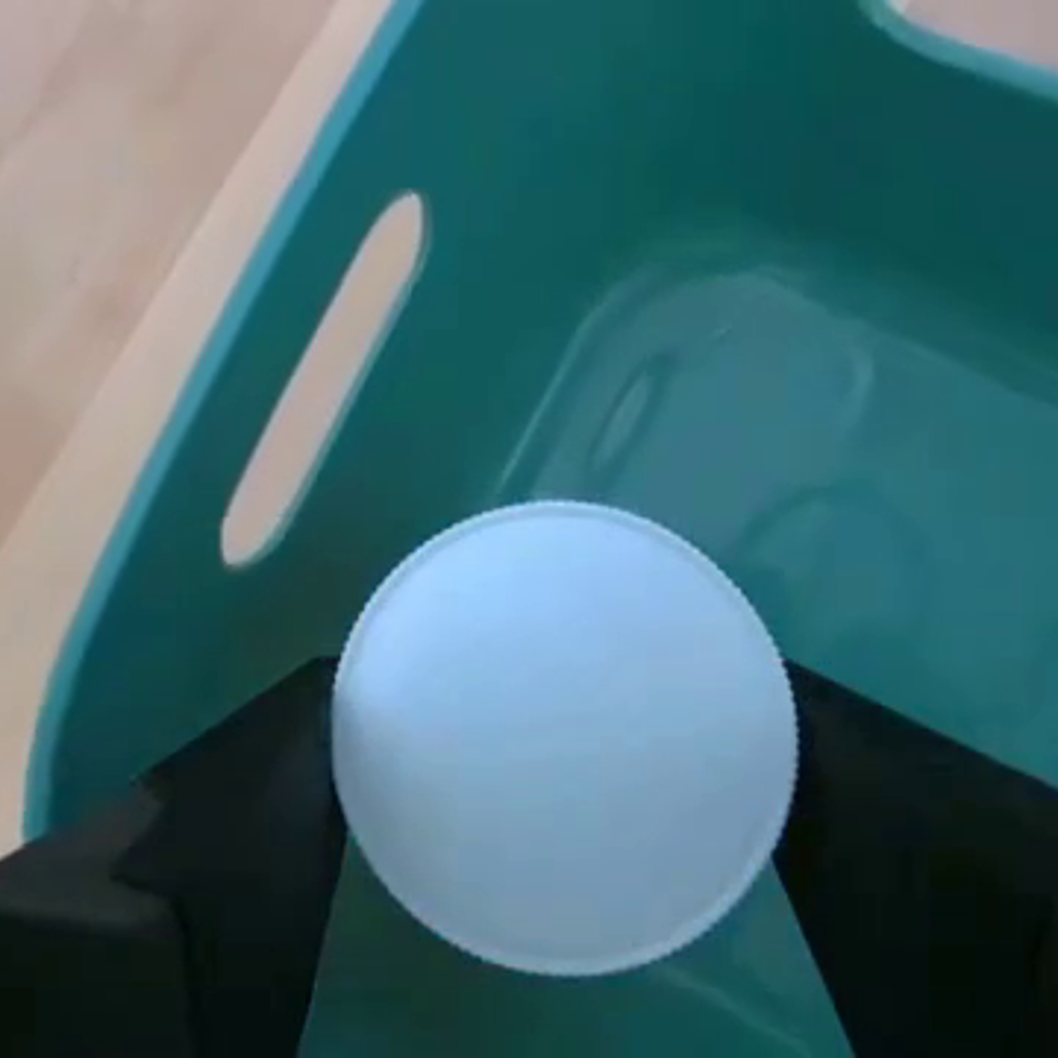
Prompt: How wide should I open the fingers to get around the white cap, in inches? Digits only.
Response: 1.7

